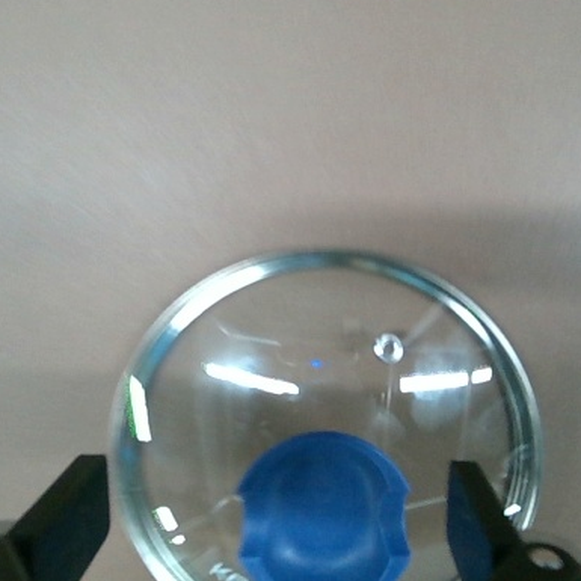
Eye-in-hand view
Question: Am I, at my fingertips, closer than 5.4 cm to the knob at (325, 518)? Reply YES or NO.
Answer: YES.

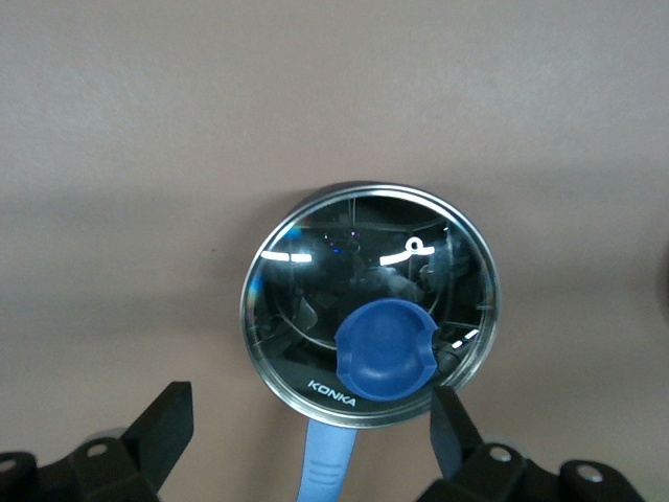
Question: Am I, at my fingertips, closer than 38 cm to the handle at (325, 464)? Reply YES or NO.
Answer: YES.

